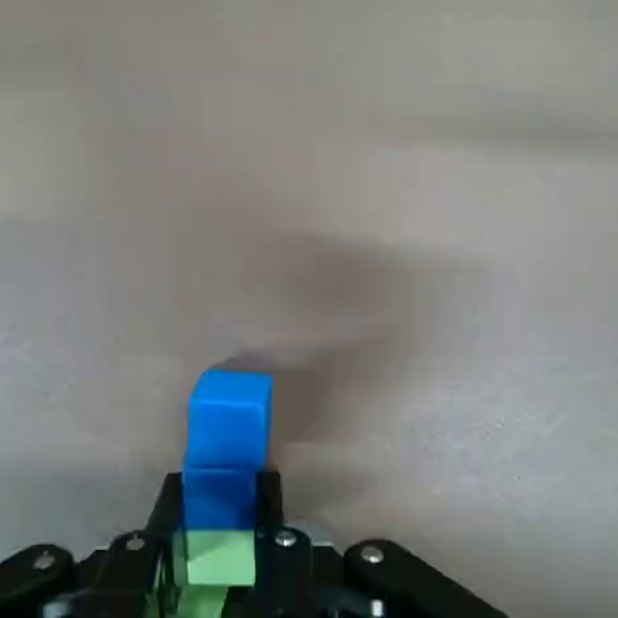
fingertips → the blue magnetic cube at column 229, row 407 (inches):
1.7
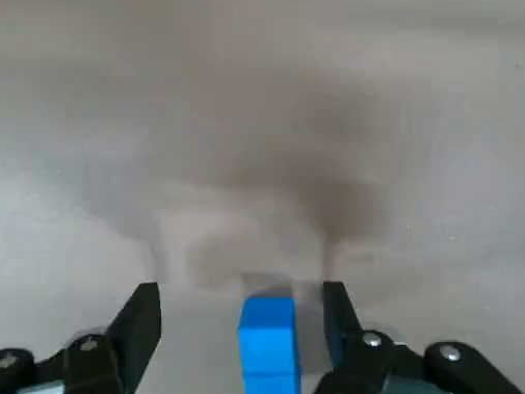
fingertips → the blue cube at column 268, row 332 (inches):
0.8
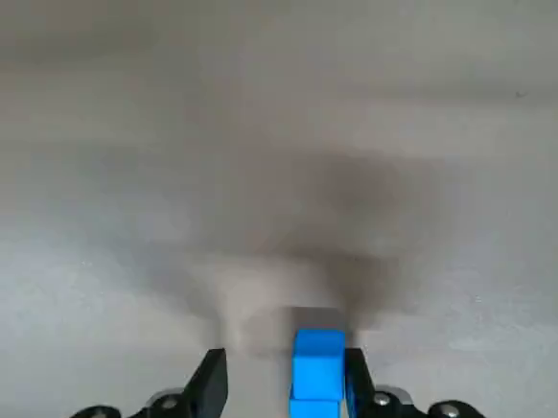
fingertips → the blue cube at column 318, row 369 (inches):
0.9
